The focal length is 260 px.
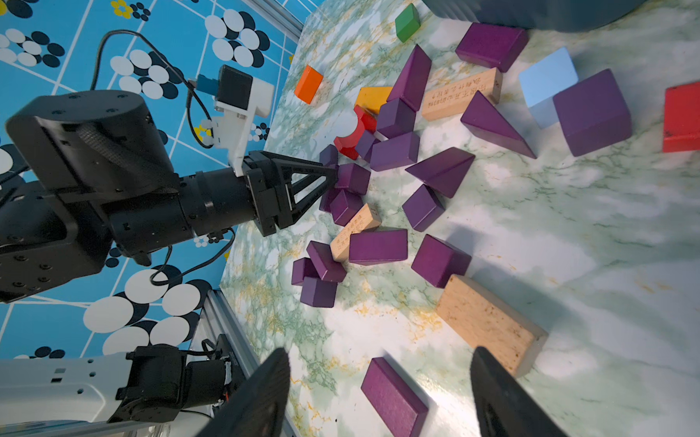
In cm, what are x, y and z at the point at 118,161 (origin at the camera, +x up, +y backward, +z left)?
(3.8, -20.0, 16.3)

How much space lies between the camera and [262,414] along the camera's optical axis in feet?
0.256

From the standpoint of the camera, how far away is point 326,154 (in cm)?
38.3

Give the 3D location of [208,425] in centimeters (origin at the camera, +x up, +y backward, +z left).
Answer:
(-4.8, -6.9, 3.4)

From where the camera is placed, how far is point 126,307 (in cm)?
63.2

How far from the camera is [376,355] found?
245 millimetres

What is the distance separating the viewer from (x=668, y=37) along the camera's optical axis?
13.8 centimetres

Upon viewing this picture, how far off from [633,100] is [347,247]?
0.836ft

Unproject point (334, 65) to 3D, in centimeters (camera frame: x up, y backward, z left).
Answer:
(26.2, -47.5, 2.7)

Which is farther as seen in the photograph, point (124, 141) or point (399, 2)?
point (399, 2)

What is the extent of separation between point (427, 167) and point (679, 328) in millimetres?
165

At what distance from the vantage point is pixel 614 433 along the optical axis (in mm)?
122

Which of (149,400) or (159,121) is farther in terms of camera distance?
(159,121)

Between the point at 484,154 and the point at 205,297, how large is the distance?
730 mm

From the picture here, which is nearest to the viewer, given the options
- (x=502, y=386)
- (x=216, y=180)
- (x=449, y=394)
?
(x=502, y=386)

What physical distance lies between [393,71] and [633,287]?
12.36 inches

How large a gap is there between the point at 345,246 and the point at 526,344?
0.195m

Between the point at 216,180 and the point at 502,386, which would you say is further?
the point at 216,180

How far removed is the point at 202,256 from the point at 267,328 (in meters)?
0.372

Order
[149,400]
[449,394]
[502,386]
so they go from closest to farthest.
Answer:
[502,386] < [449,394] < [149,400]

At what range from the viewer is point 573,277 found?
0.148 m

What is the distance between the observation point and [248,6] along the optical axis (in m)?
0.682

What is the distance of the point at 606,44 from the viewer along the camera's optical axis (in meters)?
0.161
